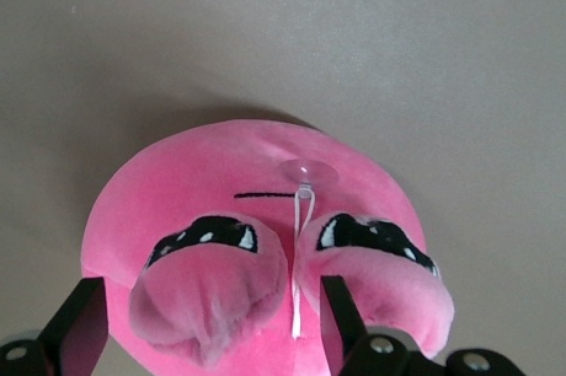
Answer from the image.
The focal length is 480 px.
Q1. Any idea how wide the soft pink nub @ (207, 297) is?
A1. About 4.6 centimeters.

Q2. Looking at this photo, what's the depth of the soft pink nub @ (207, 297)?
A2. 14.1 centimeters from the camera.

